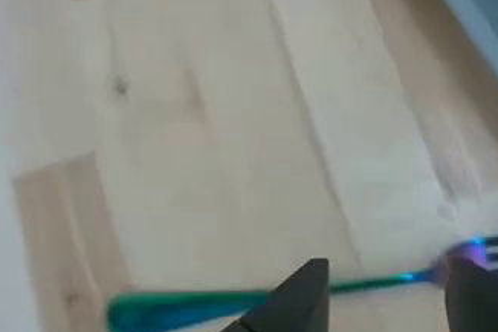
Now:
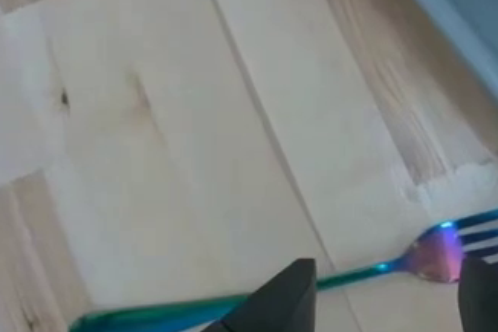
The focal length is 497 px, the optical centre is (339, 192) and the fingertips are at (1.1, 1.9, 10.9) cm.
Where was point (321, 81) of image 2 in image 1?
[365, 94]
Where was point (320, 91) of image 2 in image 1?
[363, 102]
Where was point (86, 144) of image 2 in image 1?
[138, 133]
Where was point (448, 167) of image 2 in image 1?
[480, 188]
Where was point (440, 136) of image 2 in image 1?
[474, 158]
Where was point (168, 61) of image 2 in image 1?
[223, 62]
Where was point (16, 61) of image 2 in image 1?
[77, 47]
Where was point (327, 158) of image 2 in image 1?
[365, 168]
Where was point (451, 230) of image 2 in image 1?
[478, 247]
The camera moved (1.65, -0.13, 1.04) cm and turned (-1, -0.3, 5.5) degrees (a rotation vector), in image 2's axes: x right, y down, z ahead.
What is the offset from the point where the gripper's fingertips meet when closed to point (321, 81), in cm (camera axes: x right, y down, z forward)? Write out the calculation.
In image 1: (365, 94)
Lens distortion: small
Corrected for the turn = (365, 94) rotated by (1, 0.3, -5.5) degrees = (358, 83)
Disparity in x = 358 - 321 = 37 px
Pixels from centre = 358 - 339 = 19 px
Depth = (focal length * move right - pixels from centre * move ahead) / disparity = (497 * 1.65 - 19 * 1.04) / 37 = (820.05 - 19.76) / 37 = 800.29 / 37 = 21.6 cm
Right of the camera = (x - centre x) * depth / focal length = (321 - 339) * 21.6 / 497 = -0.8 cm
Down from the camera = (y - centre y) * depth / focal length = (81 - 192) * 21.6 / 497 = -4.8 cm
Offset = (right, down, depth) - fingertips = (-0.8, -4.8, 21.6) - (1.1, 1.9, 10.9) = (-1.9, -6.7, 10.7) cm
Is that point where the fingertips would close? no
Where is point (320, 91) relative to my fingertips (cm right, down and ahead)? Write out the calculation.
In image 1: (363, 102)
Lens distortion: small
Corrected for the turn = (363, 102) rotated by (1, 0.3, -5.5) degrees = (357, 91)
Disparity in x = 357 - 320 = 37 px
Pixels from centre = 357 - 339 = 18 px
Depth = (focal length * move right - pixels from centre * move ahead) / disparity = (497 * 1.65 - 18 * 1.04) / 37 = (820.05 - 18.72) / 37 = 801.33 / 37 = 21.7 cm
Right of the camera = (x - centre x) * depth / focal length = (320 - 339) * 21.7 / 497 = -0.8 cm
Down from the camera = (y - centre y) * depth / focal length = (91 - 192) * 21.7 / 497 = -4.4 cm
Offset = (right, down, depth) - fingertips = (-0.8, -4.4, 21.7) - (1.1, 1.9, 10.9) = (-1.9, -6.3, 10.8) cm
Is that point where the fingertips would close? no
